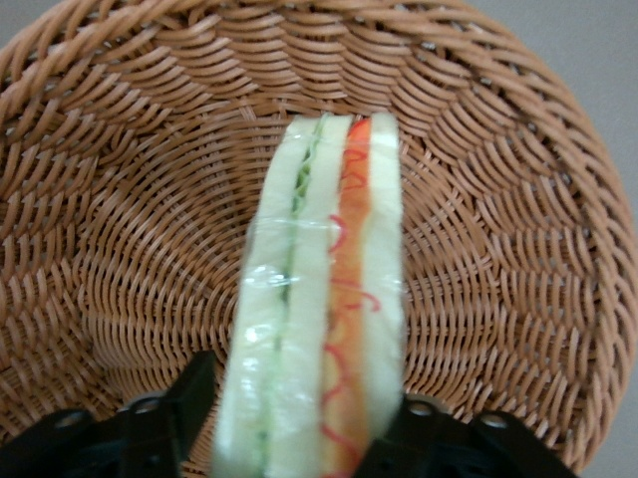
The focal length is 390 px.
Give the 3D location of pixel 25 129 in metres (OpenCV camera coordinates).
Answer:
(-0.112, -0.043, 0.145)

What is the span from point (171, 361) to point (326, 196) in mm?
138

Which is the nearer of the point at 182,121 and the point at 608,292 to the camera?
the point at 608,292

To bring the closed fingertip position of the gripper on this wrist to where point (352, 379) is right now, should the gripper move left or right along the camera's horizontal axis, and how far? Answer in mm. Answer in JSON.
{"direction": "right", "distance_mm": 21}

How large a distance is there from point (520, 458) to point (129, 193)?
0.613ft

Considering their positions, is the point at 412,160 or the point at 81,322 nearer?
the point at 412,160

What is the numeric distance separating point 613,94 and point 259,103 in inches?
6.37

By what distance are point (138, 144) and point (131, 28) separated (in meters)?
0.057

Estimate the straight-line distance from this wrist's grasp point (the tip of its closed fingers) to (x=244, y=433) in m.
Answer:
0.056

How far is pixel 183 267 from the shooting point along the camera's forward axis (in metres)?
0.199

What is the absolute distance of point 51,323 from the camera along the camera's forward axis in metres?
0.195

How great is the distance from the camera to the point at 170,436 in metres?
0.099

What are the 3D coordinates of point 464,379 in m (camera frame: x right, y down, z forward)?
(0.077, 0.073, 0.207)

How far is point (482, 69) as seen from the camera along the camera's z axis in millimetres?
127

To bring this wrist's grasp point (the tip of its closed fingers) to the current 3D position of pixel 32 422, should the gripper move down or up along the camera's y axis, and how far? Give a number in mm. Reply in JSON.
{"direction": "down", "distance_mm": 34}

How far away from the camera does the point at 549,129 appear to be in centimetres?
12.9

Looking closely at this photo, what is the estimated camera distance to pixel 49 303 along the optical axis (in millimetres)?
193

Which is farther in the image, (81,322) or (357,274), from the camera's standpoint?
(81,322)

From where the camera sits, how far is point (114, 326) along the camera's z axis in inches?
8.00

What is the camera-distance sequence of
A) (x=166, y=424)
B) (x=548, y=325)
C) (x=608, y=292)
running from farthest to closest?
(x=548, y=325) → (x=608, y=292) → (x=166, y=424)

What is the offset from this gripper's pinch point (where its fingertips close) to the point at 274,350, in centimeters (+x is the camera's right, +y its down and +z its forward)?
(-0.1, -2.2, -5.2)

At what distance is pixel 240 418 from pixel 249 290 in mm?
37

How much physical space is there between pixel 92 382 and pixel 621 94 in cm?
30.2

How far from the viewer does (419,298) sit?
197 mm

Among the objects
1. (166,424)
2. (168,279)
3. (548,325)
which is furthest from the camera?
(168,279)

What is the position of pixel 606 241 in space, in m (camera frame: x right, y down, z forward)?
(0.104, -0.001, 0.140)

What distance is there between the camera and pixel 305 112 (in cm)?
17.0
